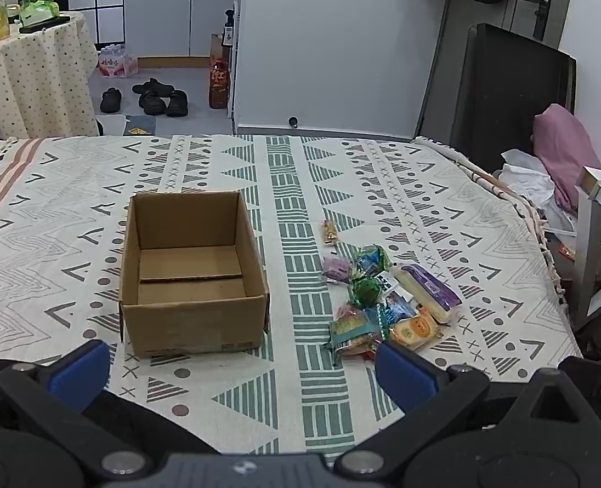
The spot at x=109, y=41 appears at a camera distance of 278.8 cm.
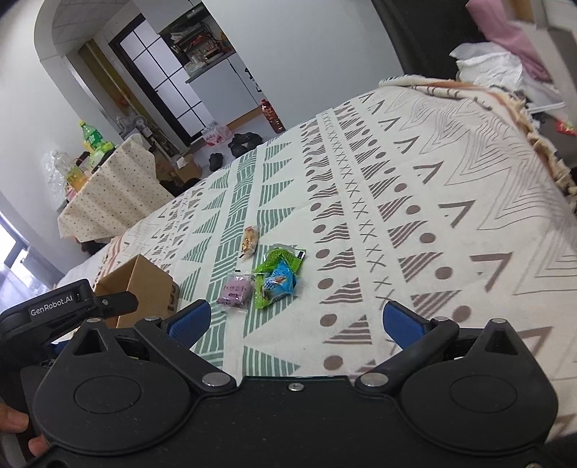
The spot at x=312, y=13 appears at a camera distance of 105.1 cm.
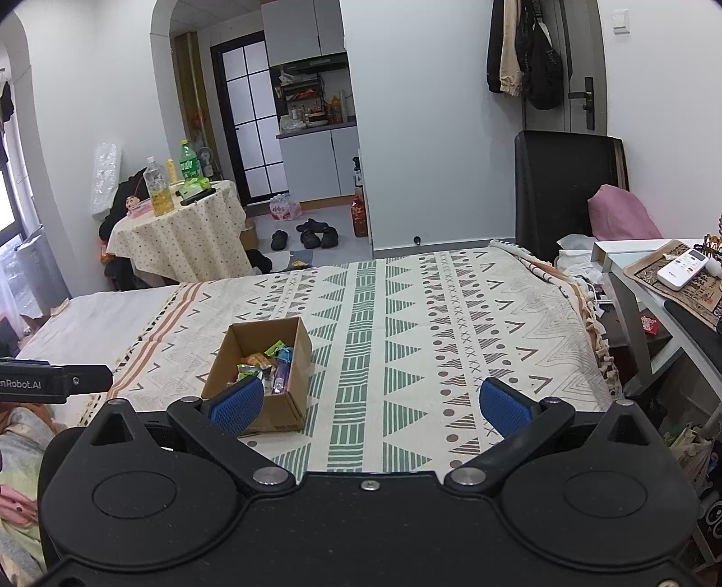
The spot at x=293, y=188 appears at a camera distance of 293.0 cm.
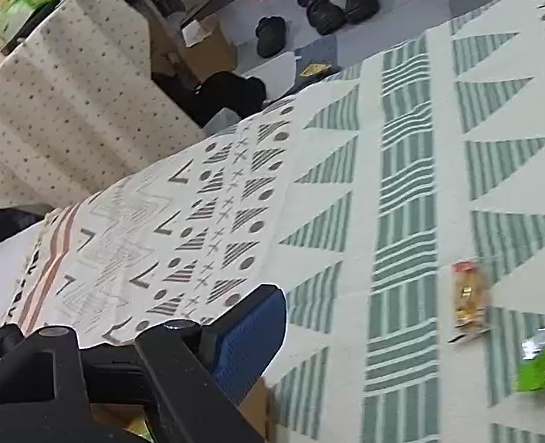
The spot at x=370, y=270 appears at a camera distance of 41.6 cm.
